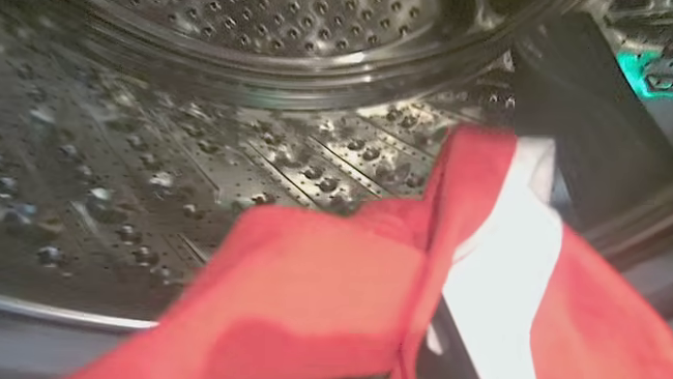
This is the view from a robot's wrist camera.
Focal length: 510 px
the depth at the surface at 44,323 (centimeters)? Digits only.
19.3

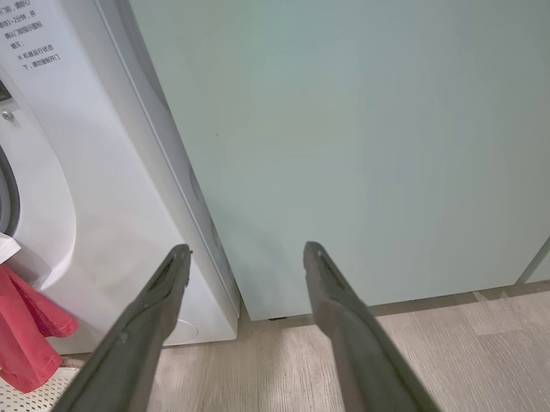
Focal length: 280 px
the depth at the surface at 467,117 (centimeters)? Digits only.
24.9

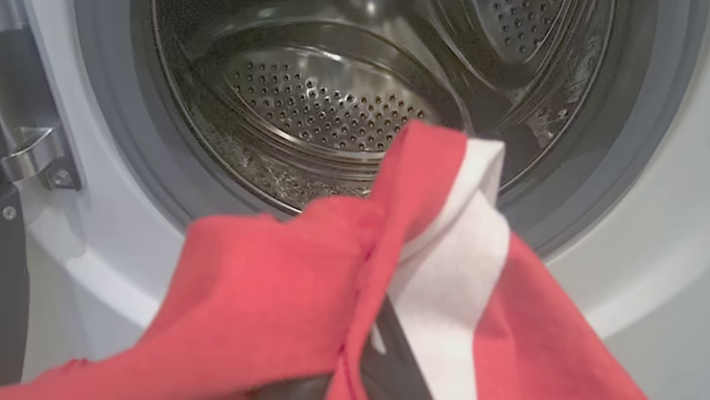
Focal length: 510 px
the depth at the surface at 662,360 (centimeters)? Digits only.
38.9

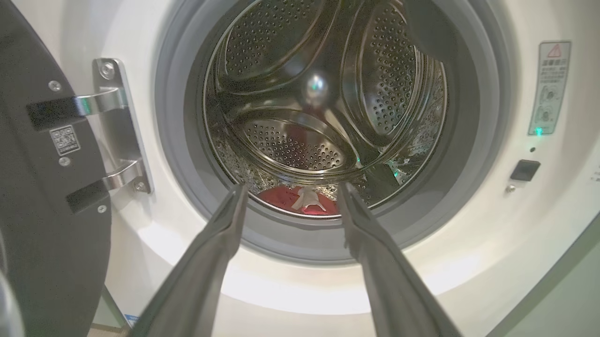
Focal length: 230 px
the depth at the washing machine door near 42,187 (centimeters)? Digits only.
16.0

